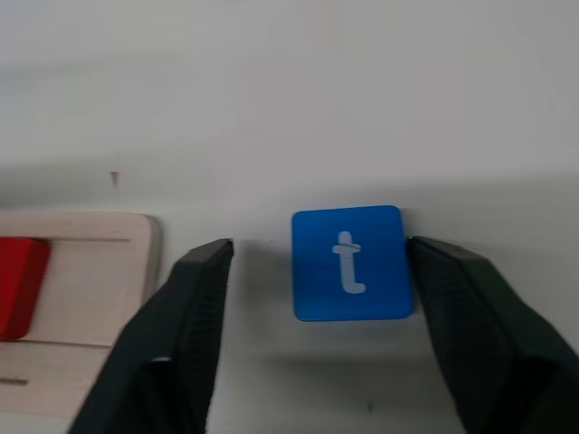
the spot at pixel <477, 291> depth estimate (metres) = 0.068
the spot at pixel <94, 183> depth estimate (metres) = 0.130
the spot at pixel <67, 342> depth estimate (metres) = 0.112
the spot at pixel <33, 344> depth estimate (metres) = 0.113
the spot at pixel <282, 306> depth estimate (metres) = 0.107
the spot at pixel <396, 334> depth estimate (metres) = 0.101
